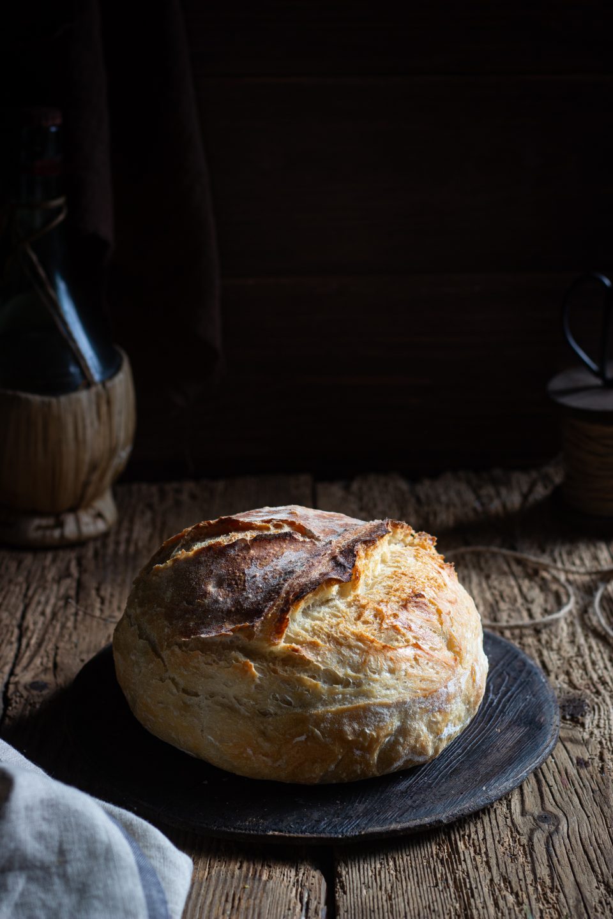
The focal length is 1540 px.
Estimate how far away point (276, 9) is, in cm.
129.3
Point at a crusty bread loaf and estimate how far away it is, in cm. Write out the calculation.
Location: (301, 646)
Edge pixels: (116, 632), (485, 660)
Apparent span = √((485 - 116)² + (660 - 632)²) = 370 px
True span ≈ 21.4 cm
Distance from the camera = focal length × true span / apparent span = 1540 × 21.4 / 370 = 89.1 cm
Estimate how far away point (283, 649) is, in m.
0.869
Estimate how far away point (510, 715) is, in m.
0.943
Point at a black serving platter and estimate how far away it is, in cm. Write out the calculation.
Location: (318, 808)
Edge pixels: (98, 776), (546, 757)
Apparent span = √((546 - 98)² + (776 - 757)²) = 448 px
True span ≈ 25.6 cm
Distance from the camera = focal length × true span / apparent span = 1540 × 25.6 / 448 = 88.0 cm
